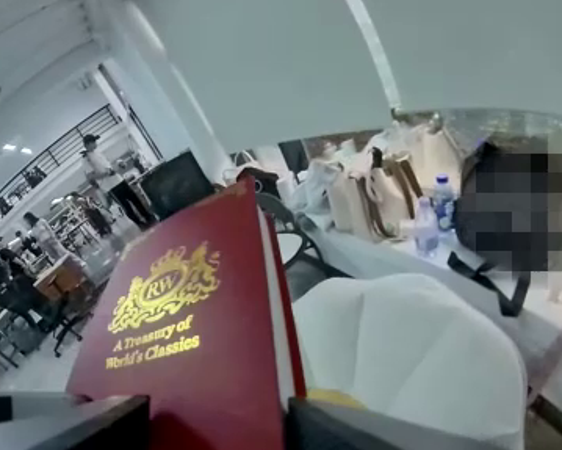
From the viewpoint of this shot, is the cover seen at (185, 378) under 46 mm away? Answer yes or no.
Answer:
No.
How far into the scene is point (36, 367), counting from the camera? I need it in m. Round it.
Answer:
Around 1.58 m.
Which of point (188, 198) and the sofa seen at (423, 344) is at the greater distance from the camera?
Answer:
Point (188, 198).
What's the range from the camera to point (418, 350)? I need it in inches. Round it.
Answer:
Around 19 in.
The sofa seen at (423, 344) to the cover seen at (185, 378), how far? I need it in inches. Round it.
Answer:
Around 22 in.
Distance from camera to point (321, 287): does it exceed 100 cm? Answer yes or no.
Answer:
No.
